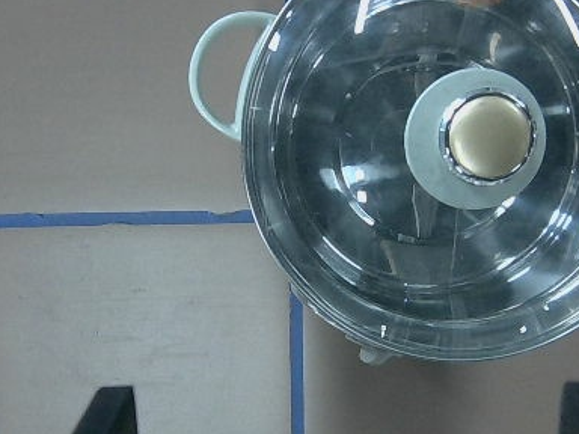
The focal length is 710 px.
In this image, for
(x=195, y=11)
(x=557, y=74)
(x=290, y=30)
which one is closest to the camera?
(x=290, y=30)

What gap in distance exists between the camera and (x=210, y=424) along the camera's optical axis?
535mm

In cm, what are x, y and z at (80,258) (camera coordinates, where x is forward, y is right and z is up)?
(52.5, -15.5, -3.1)

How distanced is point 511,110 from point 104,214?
315mm

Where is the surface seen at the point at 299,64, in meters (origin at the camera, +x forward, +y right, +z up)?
(0.393, 0.005, 0.085)

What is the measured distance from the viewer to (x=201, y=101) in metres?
0.390

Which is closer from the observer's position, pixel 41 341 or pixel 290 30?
pixel 290 30

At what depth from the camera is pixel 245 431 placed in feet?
1.757

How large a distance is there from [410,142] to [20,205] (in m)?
0.313

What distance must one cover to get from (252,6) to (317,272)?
0.217m

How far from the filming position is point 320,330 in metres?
0.527

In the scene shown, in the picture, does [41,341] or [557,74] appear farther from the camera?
[41,341]

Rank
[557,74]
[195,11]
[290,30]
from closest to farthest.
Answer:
1. [290,30]
2. [557,74]
3. [195,11]

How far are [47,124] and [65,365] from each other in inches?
7.12

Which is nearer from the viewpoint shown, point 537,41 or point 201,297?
point 537,41

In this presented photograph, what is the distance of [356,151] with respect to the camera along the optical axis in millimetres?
451

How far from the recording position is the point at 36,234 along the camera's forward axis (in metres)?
0.524

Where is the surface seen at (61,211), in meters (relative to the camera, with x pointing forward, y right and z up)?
(0.522, -0.169, 0.004)

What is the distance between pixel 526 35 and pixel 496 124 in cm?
11.5

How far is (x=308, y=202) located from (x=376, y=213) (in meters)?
0.051

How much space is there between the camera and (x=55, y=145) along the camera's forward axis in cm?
51.8

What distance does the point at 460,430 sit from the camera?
53.2 cm

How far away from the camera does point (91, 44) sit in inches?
20.14
